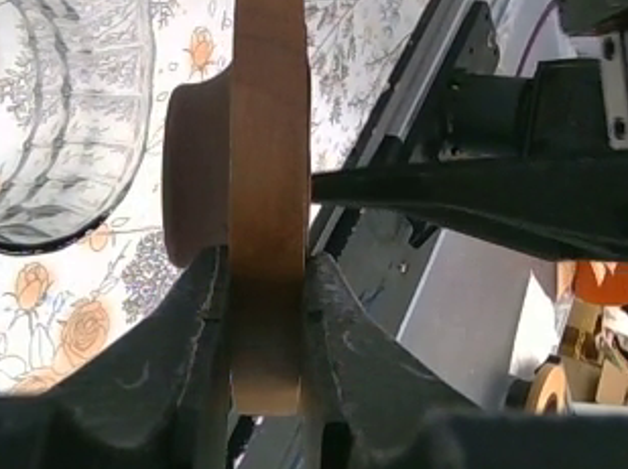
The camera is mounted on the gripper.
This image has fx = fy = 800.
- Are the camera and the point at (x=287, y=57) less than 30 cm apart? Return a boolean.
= True
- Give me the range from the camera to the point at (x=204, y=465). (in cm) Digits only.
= 8
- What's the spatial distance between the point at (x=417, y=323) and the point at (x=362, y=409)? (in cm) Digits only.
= 59
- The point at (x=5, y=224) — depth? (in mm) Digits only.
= 218
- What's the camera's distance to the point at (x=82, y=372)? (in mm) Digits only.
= 88
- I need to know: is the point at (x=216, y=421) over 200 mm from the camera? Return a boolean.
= False
